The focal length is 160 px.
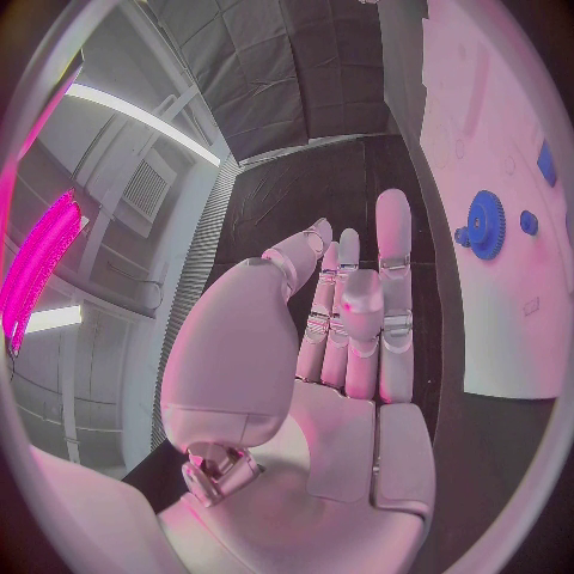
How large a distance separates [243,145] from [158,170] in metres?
1.17

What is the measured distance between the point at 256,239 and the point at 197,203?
3.404 feet

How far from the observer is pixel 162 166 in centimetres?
132.1

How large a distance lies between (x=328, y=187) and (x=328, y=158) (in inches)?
9.01

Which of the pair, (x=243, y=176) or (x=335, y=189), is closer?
(x=335, y=189)

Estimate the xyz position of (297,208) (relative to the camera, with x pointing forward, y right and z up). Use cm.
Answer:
(90.9, 4.2, 38.0)

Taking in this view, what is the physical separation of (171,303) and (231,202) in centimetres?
96.8

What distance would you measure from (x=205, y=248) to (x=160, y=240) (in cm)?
94.3

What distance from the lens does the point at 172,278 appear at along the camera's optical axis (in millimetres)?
1379

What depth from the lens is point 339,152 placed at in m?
0.93

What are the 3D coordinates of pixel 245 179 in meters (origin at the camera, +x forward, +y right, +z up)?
(1.156, -0.355, 0.699)

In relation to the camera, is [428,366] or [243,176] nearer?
[428,366]

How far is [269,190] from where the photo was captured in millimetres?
1024

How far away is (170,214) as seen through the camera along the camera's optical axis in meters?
1.58

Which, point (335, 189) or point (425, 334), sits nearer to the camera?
point (425, 334)

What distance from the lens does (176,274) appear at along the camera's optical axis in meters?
1.37

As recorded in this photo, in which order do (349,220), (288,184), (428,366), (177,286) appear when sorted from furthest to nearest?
(177,286) → (288,184) → (349,220) → (428,366)

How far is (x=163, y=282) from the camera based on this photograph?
4.623 feet

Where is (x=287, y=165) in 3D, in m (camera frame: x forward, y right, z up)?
(1.038, -0.018, 0.712)

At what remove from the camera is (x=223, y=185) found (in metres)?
1.30

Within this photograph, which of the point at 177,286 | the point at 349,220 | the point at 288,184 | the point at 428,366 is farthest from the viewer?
the point at 177,286

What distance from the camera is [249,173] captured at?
1158mm

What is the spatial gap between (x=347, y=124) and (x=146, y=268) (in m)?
2.38
